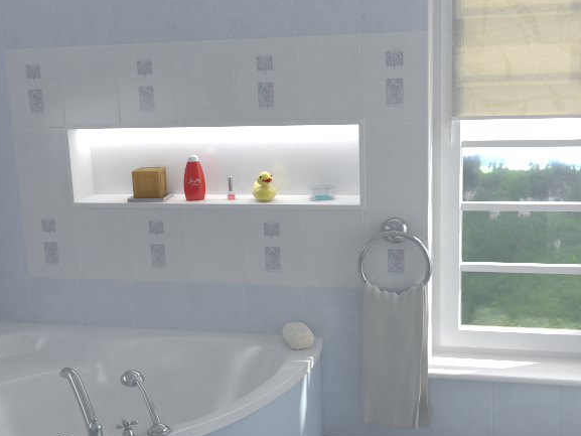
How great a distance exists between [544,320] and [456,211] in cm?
57

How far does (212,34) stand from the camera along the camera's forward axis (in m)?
3.54

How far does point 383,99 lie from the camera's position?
3439 millimetres

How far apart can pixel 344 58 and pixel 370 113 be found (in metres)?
0.23

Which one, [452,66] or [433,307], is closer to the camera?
[452,66]

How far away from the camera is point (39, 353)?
386 centimetres

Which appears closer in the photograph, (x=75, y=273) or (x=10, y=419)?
(x=10, y=419)

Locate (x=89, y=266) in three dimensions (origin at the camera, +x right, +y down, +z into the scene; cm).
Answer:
(-88, 21, 388)

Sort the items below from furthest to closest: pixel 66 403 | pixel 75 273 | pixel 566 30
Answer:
pixel 75 273
pixel 66 403
pixel 566 30

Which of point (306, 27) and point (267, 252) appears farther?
point (267, 252)

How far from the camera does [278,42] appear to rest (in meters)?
3.49

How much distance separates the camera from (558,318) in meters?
3.66

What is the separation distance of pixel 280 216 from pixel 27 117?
118 centimetres

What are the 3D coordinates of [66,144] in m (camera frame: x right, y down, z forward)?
(-0.95, -0.31, 3.78)

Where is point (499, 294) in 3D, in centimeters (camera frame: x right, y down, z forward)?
(86, 32, 370)

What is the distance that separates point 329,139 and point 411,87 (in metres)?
0.46

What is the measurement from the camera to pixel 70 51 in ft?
12.1

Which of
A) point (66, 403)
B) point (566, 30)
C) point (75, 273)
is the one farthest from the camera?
point (75, 273)

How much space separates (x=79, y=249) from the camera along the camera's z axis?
3877 mm

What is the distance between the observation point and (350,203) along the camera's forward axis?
11.7 ft

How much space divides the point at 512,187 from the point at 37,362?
210 centimetres

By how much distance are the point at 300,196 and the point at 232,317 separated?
1.93 ft

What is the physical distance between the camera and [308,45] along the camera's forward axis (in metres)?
3.46
